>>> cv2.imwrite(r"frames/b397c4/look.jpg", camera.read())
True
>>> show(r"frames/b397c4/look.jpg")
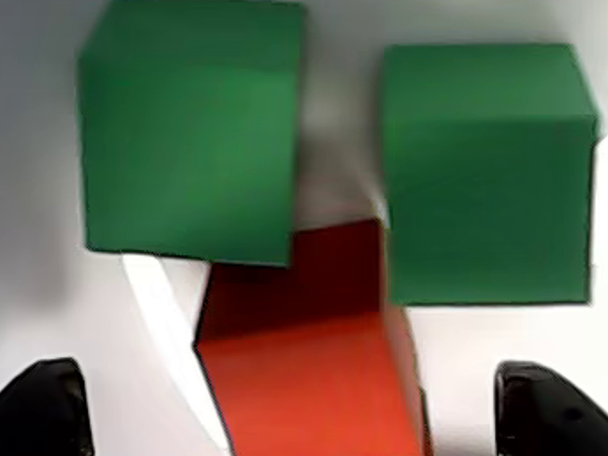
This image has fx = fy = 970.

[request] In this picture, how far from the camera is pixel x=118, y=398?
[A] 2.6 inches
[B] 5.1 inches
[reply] B
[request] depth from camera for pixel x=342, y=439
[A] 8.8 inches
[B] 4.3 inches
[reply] B
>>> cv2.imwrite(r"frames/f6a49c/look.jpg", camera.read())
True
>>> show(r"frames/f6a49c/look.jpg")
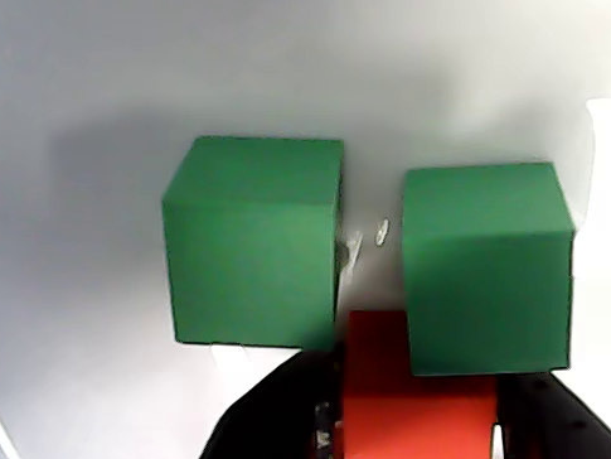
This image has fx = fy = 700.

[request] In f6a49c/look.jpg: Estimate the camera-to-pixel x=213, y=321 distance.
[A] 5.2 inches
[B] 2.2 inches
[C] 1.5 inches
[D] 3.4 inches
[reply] D
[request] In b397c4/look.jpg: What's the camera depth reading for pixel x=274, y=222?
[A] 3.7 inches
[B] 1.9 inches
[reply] A
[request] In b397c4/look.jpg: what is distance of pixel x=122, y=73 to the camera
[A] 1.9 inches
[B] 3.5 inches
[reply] B
